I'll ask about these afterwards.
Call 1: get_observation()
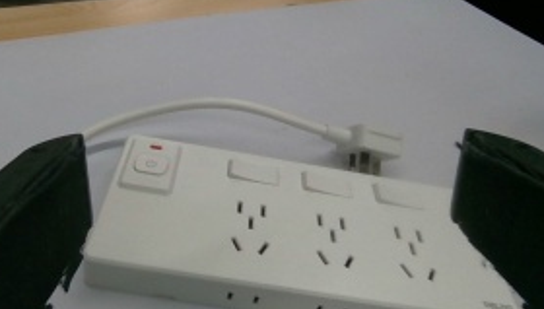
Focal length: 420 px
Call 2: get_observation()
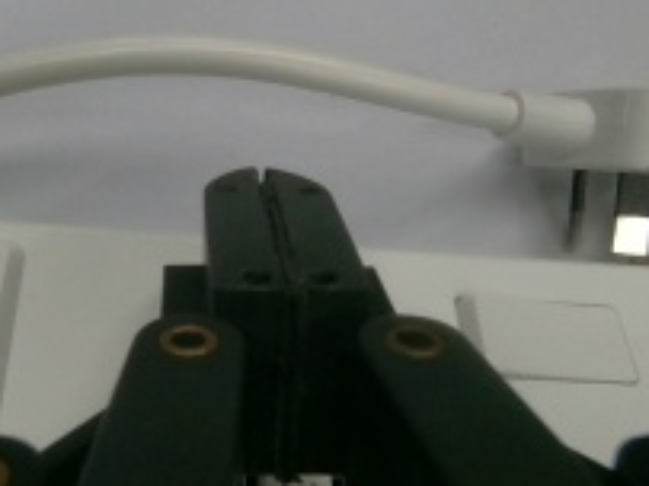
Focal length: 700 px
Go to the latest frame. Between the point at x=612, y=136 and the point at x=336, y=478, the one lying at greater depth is the point at x=612, y=136.
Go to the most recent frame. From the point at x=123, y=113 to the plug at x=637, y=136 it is 4.2 inches.
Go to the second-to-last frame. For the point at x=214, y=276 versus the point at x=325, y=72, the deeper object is the point at x=325, y=72.
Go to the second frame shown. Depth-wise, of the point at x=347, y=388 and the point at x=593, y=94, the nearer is the point at x=347, y=388.
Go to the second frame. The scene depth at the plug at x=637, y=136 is 5.7 inches.
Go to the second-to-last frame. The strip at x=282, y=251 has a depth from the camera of 8.4 inches.
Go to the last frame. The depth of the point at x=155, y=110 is 6.2 inches.
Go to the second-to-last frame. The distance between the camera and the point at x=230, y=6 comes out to 19.4 inches.
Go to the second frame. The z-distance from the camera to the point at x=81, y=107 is 6.0 inches.
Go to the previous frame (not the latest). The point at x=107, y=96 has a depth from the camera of 11.8 inches.
